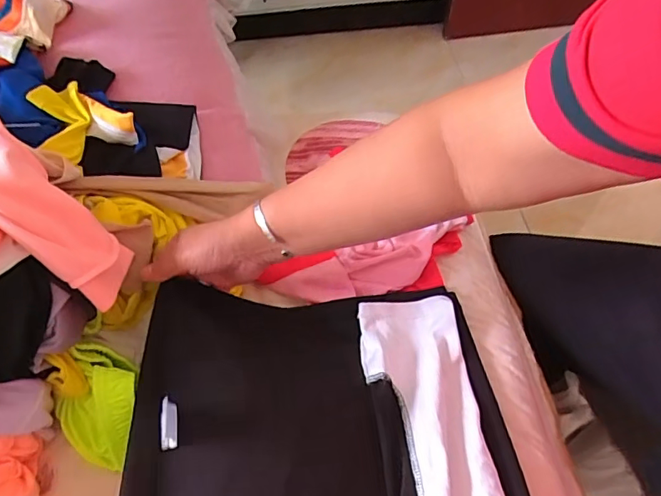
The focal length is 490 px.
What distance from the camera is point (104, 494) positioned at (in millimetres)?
418

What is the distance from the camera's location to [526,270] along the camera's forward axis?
64.4 cm

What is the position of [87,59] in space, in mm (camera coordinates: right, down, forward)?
(-295, -229, 566)

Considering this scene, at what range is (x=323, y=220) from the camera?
413 millimetres

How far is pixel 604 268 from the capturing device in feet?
1.939

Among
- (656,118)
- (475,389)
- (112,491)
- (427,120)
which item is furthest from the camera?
(475,389)

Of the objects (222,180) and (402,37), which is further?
(402,37)

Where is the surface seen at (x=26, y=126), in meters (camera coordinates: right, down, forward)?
(-0.320, -0.128, 0.483)

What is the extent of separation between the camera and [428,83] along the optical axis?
161.9 cm

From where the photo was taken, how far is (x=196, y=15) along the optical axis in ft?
2.365

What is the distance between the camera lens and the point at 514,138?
31.9 centimetres

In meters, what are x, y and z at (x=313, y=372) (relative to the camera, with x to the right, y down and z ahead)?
(-0.017, 0.121, 0.473)

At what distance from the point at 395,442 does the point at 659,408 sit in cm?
29.4

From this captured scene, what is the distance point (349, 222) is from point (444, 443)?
0.213 m

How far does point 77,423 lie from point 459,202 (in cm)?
39.2

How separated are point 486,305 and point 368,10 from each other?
1.605m

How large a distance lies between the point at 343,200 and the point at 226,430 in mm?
222

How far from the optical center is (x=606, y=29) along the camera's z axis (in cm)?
26.7

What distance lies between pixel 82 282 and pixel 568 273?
53.5 centimetres

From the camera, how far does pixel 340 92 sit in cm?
162.1

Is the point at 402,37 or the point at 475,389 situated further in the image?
the point at 402,37

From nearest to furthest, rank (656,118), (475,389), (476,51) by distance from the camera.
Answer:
(656,118) < (475,389) < (476,51)

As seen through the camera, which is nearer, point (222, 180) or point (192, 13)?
point (222, 180)
